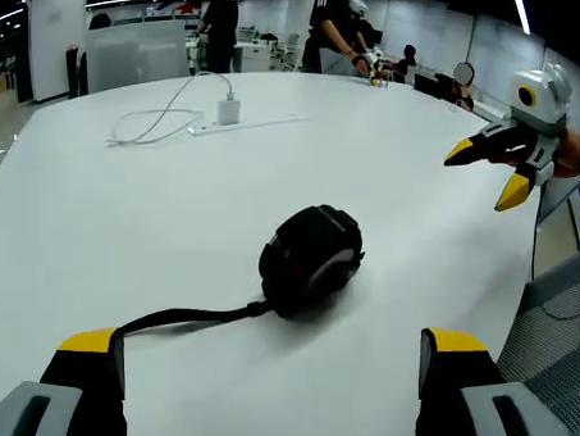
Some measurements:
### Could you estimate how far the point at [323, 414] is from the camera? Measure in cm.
15.9 cm

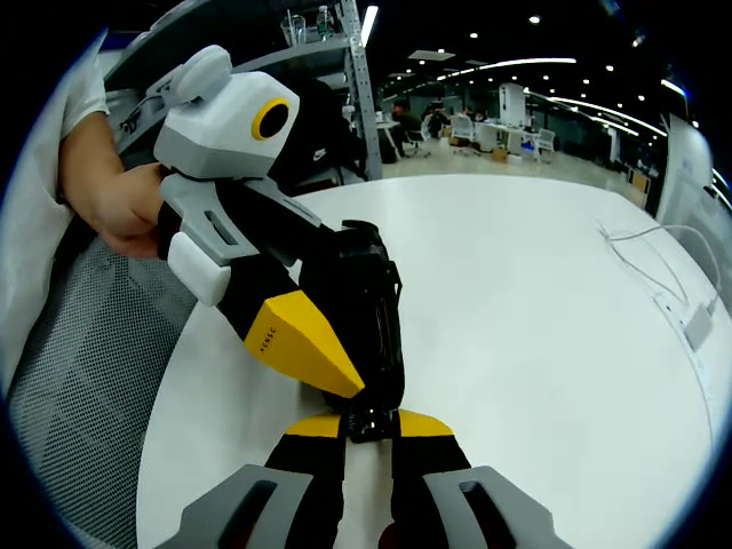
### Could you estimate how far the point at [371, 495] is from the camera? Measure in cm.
9.3 cm

